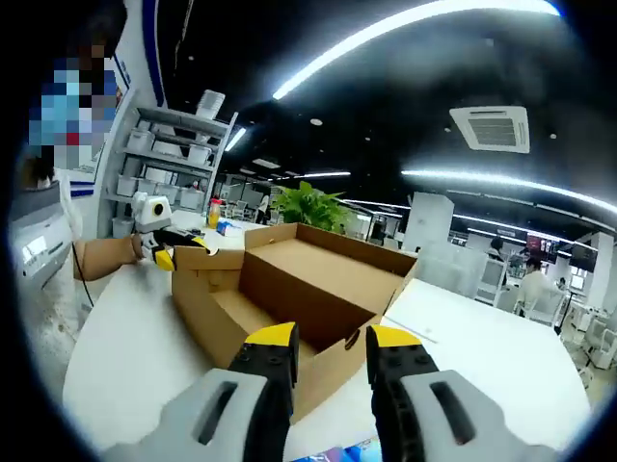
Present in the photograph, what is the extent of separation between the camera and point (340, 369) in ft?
0.543

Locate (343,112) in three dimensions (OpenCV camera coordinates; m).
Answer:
(0.278, -1.884, 2.697)

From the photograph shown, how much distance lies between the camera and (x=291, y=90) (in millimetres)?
2394

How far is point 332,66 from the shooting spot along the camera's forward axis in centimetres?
176.1

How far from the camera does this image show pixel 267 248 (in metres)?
0.411

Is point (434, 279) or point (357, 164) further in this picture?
point (357, 164)

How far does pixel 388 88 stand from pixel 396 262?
2.456 metres

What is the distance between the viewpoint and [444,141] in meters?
2.491

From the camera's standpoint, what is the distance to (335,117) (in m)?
2.934

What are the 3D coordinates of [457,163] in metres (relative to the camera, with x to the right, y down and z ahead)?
(2.377, -1.295, 2.934)

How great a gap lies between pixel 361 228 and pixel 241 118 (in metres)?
3.914

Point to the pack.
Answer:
(338, 452)

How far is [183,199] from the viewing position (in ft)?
6.709

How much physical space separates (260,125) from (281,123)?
55.3cm

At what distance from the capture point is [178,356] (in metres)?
0.149

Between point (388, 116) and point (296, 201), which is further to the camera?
point (388, 116)

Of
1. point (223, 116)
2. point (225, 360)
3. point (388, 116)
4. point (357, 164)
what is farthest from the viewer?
point (357, 164)

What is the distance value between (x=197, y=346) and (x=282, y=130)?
431.4 centimetres

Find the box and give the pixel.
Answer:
(289, 298)
